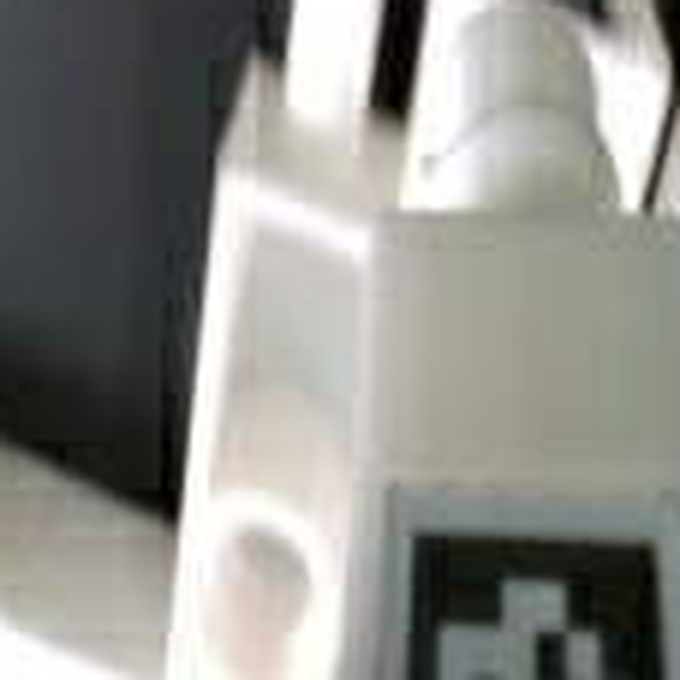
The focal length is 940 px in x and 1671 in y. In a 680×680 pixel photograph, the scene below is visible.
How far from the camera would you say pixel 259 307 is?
0.182 m

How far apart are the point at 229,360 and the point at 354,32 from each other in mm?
43

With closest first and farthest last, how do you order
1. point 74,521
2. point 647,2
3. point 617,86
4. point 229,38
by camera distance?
point 617,86 → point 647,2 → point 229,38 → point 74,521

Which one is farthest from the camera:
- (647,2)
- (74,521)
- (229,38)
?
(74,521)

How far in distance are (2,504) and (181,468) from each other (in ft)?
0.118

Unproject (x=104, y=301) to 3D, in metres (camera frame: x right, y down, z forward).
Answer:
(-0.049, -0.005, 0.206)

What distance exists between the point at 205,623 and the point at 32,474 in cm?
4.7

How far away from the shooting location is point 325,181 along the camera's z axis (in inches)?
6.59

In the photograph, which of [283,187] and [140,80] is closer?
[283,187]

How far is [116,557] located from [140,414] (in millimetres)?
19

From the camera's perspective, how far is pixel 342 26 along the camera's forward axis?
166 mm

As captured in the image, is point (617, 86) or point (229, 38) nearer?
point (617, 86)

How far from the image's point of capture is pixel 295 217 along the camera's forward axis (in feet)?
0.550

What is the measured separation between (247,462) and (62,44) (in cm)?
5.8

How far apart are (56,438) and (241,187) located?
7.4cm

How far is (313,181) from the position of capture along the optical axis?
6.58 inches

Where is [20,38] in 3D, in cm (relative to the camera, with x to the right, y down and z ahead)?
(-6.1, -3.3, 19.1)

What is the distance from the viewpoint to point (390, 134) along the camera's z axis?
0.177 meters

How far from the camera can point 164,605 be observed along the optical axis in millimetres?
202

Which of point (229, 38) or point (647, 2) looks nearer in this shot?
point (647, 2)

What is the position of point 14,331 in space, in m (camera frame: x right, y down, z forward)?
(-0.068, -0.001, 0.210)

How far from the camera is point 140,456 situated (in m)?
0.216

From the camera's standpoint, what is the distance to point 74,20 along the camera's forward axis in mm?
188
